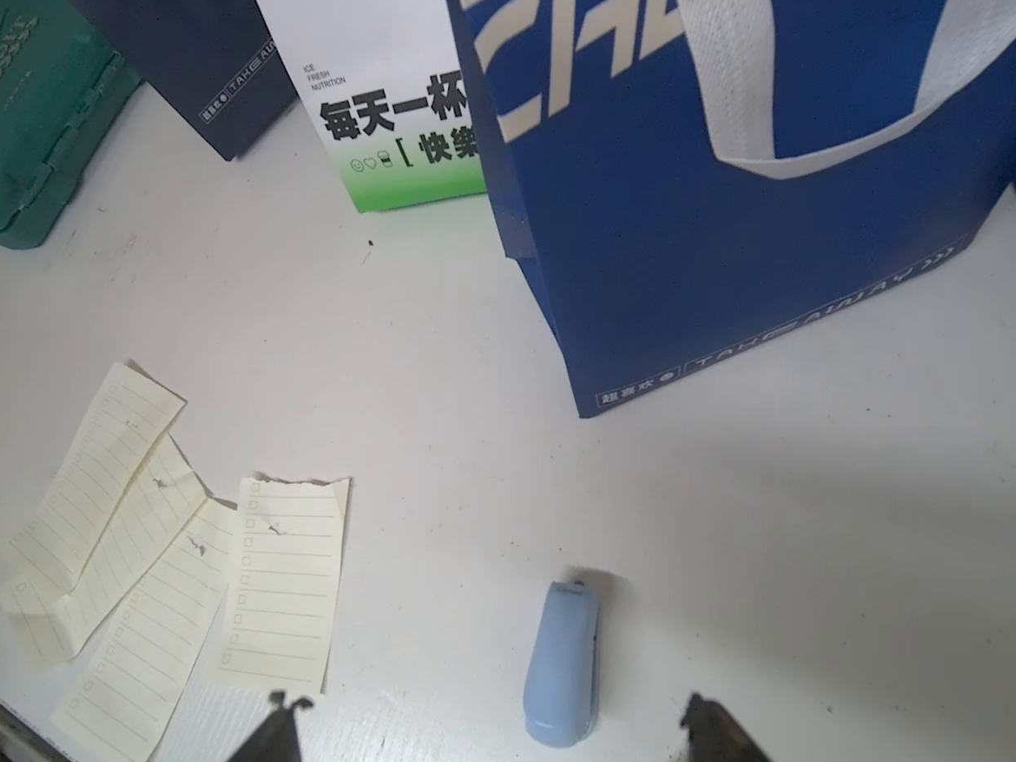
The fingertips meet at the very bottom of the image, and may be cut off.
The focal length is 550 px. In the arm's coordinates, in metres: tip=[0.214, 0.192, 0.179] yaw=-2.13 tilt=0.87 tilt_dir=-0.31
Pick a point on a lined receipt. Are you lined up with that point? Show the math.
Lined receipt: at (276, 630)
Spot straight below the gripper: (590, 695)
Offset right in the image ≈ -0.172 m
Offset up in the image ≈ 0.026 m
Image right, in the arm's axes = (cos(yaw), sin(yaw)) = (cos(-2.13), sin(-2.13)) = (-0.531, -0.848)
Image up, in the arm's axes = (-sin(yaw), cos(yaw)) = (0.848, -0.531)
Move = offset right × image right + offset up × image up = -0.172 × (-0.531, -0.848) + 0.026 × (0.848, -0.531) = (0.113, 0.132) m
Goal = tip + move = (0.214, 0.192) + (0.113, 0.132) = (0.327, 0.324) m
Distance to move = √(0.113² + 0.132²) = 0.174 m
Lined up (within 0.02 m)? 0.174 ≥ 0.02, so no
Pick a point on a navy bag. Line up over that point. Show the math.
Navy bag: at (753, 140)
Spot straight below the gripper: (590, 695)
Offset right in the image ≈ 0.073 m
Offset up in the image ≈ 0.158 m
Image right, in the arm's axes = (cos(yaw), sin(yaw)) = (cos(-2.13), sin(-2.13)) = (-0.531, -0.848)
Image up, in the arm's axes = (-sin(yaw), cos(yaw)) = (0.848, -0.531)
Move = offset right × image right + offset up × image up = 0.073 × (-0.531, -0.848) + 0.158 × (0.848, -0.531) = (0.095, -0.146) m
Goal = tip + move = (0.214, 0.192) + (0.095, -0.146) = (0.309, 0.046) m
Distance to move = √(0.095² + (-0.146)²) = 0.174 m
Lined up to begin with (within 0.02 m)? 0.174 ≥ 0.02, so no
